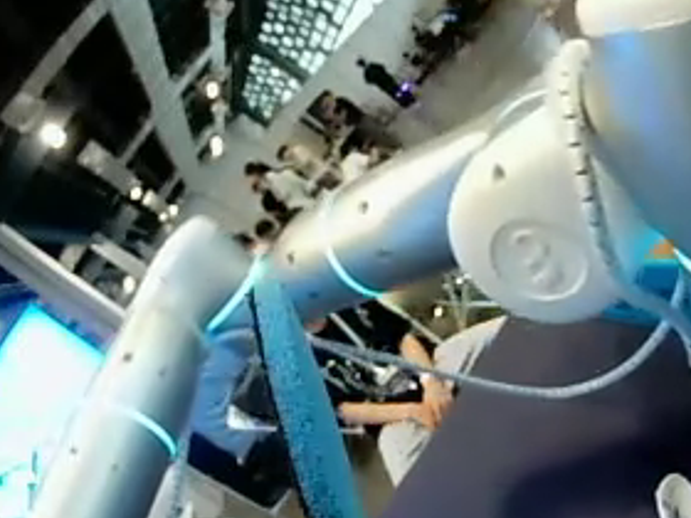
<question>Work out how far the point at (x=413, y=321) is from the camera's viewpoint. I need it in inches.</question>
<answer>72.8</answer>
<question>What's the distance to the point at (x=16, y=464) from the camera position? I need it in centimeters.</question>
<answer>145.7</answer>
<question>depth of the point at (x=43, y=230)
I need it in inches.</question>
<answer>259.8</answer>
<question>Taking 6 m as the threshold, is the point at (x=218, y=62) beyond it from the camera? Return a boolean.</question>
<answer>true</answer>
